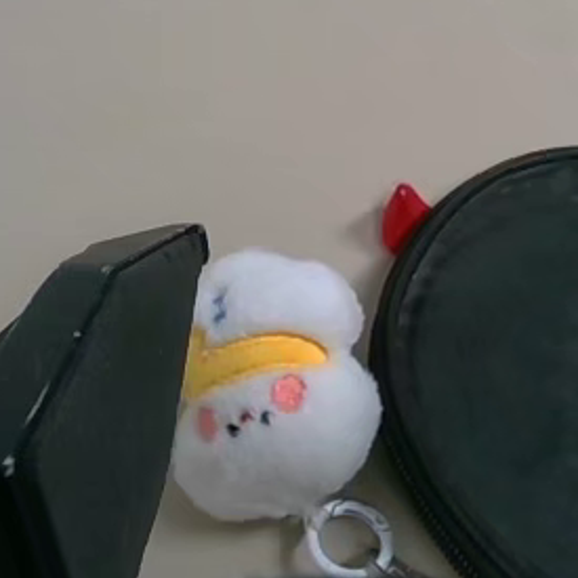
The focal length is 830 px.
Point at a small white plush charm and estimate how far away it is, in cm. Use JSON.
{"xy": [278, 421], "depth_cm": 18.0}
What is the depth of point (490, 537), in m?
0.195
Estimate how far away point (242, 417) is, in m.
0.180
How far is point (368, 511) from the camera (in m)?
0.199
